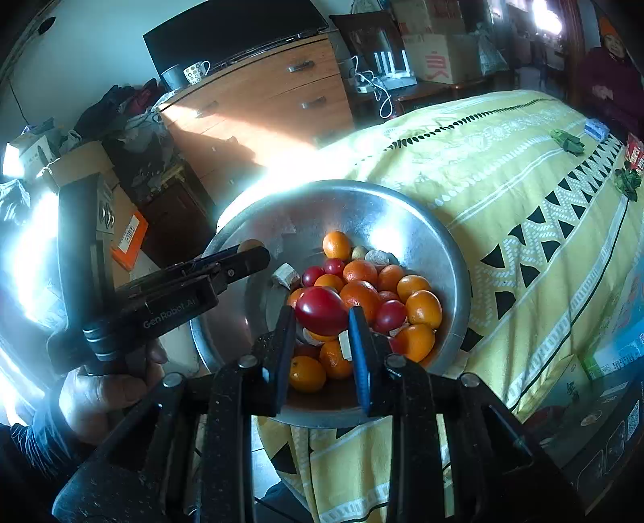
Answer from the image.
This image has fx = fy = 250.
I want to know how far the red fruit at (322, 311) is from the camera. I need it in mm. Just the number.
113
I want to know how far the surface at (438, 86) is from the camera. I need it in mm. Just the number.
1018
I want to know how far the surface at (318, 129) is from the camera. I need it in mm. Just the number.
1016
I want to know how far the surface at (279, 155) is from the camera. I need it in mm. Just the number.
1036
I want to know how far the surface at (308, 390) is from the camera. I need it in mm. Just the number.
197
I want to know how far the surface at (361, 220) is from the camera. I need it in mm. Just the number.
314
